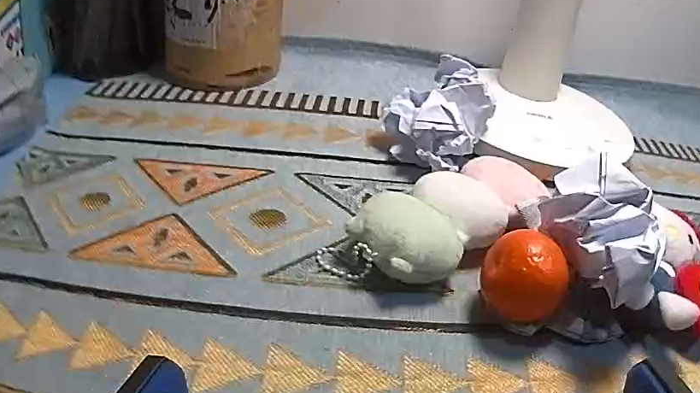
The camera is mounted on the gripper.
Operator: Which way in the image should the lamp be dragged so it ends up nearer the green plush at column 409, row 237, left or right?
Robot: Left.
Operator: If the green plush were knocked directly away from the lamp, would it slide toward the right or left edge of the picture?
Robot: Left.
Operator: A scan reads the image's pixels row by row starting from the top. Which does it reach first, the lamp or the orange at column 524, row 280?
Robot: The lamp.
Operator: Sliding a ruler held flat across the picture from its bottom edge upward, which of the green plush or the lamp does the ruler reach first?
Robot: The green plush.
